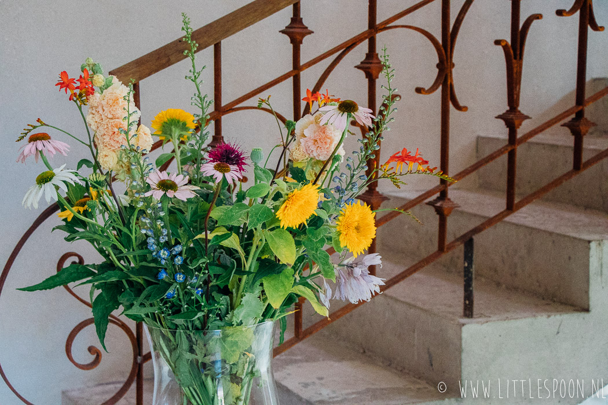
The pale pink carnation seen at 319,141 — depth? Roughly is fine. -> 1.4 m
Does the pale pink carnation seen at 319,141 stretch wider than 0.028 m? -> yes
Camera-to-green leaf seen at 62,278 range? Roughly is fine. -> 1.5 m
